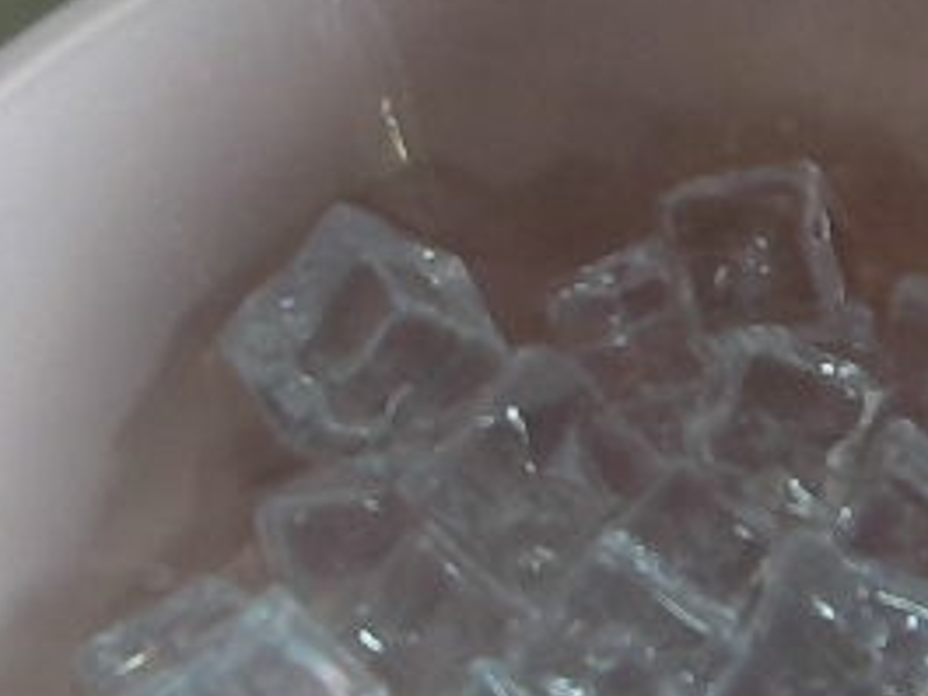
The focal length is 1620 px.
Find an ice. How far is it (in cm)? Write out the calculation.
Location: (369, 337)
Edge pixels: (277, 425), (448, 255)
Span in the image = sqrt((448 - 277)**2 + (425 - 255)**2) = 241 px
Actual span ~ 2.9 cm
Distance = focal length * actual span / span in the image = 1620 * 2.9 / 241 = 19.5 cm
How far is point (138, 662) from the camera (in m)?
0.18
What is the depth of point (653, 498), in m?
0.19
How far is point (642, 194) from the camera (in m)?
0.20
